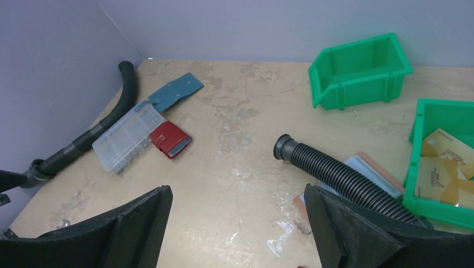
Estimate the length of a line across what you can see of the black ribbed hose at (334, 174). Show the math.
True size: about 25.7 cm
Opposite edges: (276, 141), (422, 225)
Apparent size = sqrt((422 - 276)^2 + (225 - 141)^2) = 168 px
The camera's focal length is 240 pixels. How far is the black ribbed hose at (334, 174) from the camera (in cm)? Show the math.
Distance from the camera = focal length * true size / apparent size = 240 * 25.7 / 168 = 36.7 cm
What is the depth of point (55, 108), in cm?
78.0
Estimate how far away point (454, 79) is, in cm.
48.3
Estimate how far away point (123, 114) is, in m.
0.770
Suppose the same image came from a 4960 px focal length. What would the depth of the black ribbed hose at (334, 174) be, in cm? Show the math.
Distance from the camera = focal length * true size / apparent size = 4960 * 25.7 / 168 = 758.8 cm
